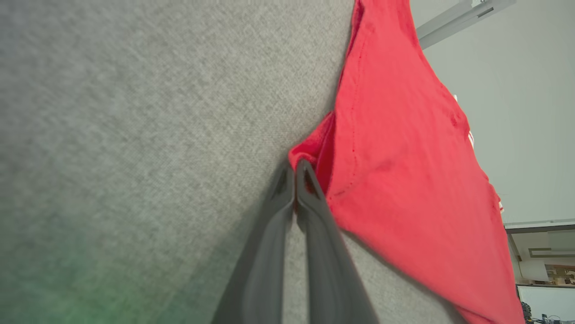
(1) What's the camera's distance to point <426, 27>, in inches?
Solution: Roughly 22.5 in from the viewpoint.
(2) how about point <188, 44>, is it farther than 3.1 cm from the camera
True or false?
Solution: True
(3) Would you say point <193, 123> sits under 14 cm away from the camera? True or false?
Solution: True
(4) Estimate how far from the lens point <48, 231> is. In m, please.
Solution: Depth: 0.050 m.
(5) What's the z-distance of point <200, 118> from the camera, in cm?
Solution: 7.3 cm or so.
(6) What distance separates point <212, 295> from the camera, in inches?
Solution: It's 2.7 in away.
